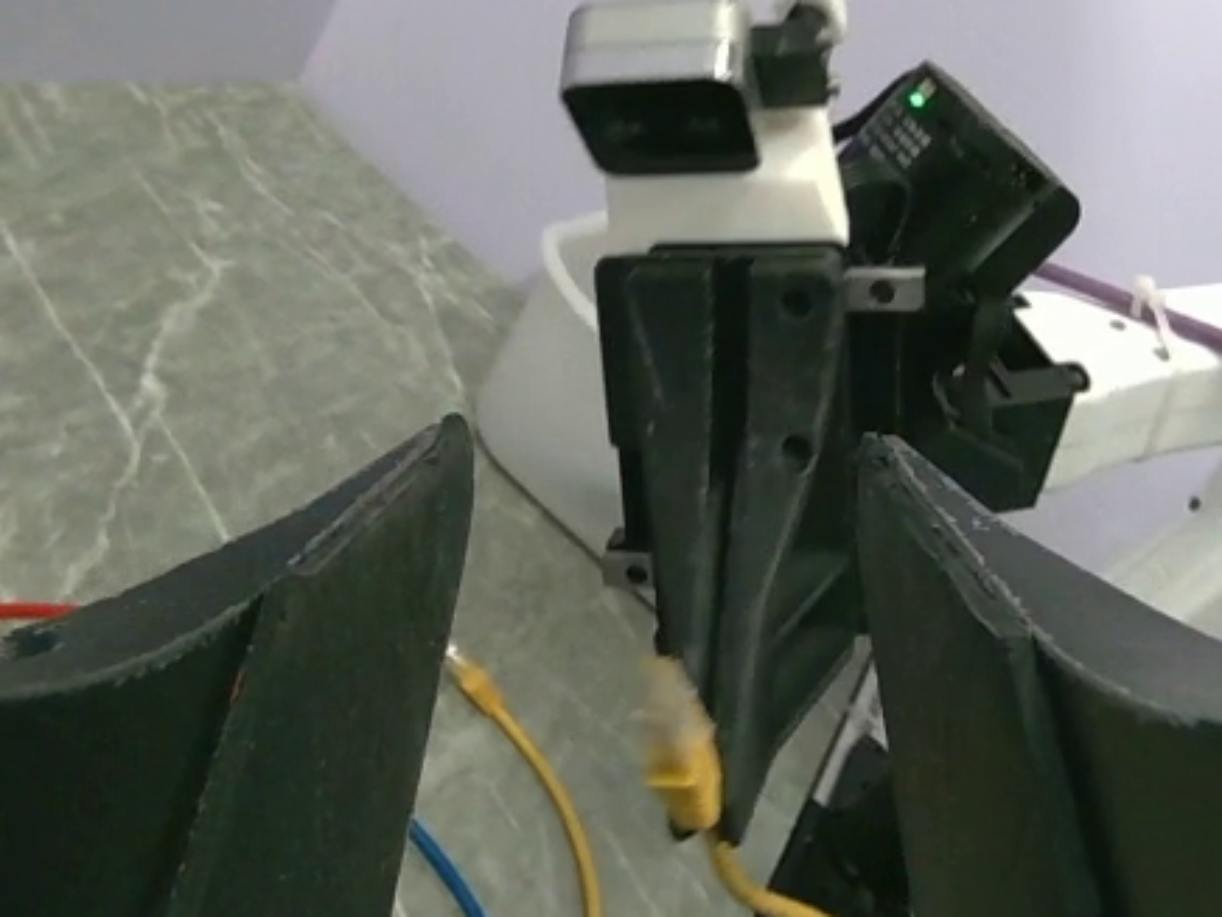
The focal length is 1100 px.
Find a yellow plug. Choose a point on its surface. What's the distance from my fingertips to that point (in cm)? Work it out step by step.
Where the fingertips would meet: at (661, 452), depth ≈ 14.9 cm
Yellow plug: at (682, 733), depth ≈ 20.4 cm
Forward = object depth - fingertip depth = 20.4 - 14.9 = 5.5 cm
Right of the fingertips ≈ 0.2 cm
Down from the fingertips ≈ 5.9 cm
Distance = sqrt(forward^2 + right^2 + down^2) = sqrt(5.5^2 + 0.2^2 + 5.9^2) = 8.1 cm
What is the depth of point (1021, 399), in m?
0.37
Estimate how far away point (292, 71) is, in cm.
99.4
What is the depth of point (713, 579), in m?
0.23
